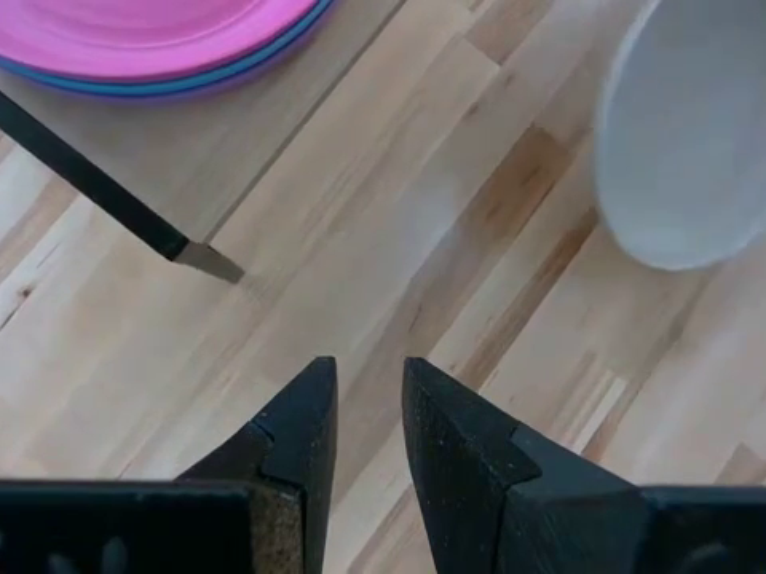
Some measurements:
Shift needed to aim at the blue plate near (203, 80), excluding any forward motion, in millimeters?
Move the gripper 59 mm left and 64 mm up.
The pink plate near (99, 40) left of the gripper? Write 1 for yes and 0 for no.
1
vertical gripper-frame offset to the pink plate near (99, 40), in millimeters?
A correction of 79 mm up.
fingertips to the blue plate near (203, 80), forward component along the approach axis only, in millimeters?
116 mm.
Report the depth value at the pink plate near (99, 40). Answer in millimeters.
Depth: 196 mm.
